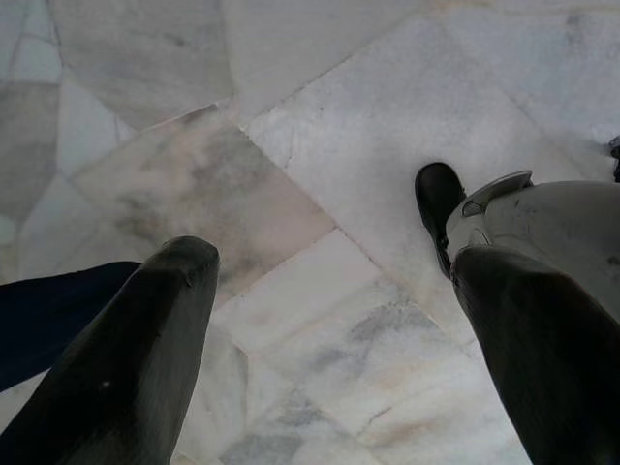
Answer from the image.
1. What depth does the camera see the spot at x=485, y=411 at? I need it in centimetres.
about 67.4 cm
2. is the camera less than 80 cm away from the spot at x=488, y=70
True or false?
true
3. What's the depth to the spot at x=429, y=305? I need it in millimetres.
about 650 mm
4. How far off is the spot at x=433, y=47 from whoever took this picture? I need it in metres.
about 0.574 m
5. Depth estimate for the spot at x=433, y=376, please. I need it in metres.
about 0.676 m
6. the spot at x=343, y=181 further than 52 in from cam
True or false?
false
